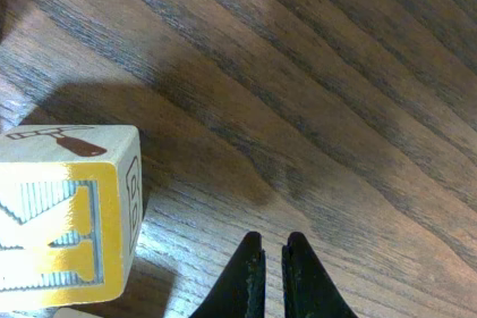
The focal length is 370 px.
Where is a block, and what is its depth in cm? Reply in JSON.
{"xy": [40, 190], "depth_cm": 6.6}
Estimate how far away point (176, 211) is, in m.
0.10
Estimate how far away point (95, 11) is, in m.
0.09
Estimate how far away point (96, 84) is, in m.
0.09
